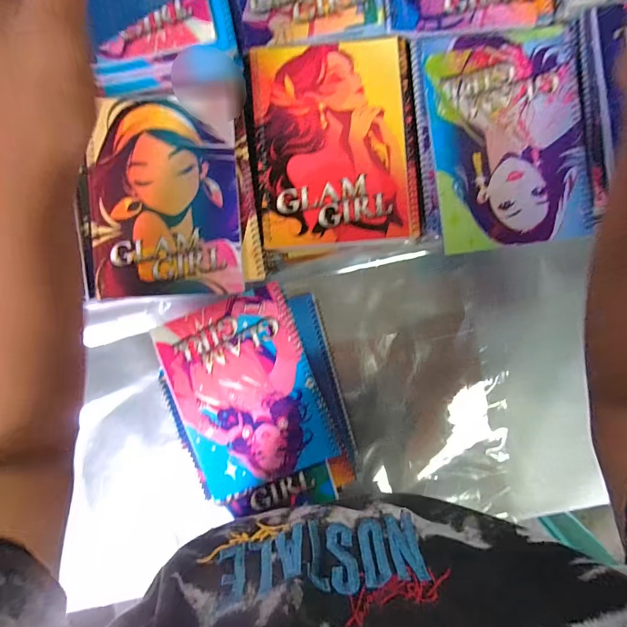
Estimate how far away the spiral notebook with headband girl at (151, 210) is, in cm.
35.2
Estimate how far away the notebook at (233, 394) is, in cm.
38.1
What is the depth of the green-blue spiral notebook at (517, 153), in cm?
35.2
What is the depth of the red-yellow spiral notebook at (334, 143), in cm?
35.2
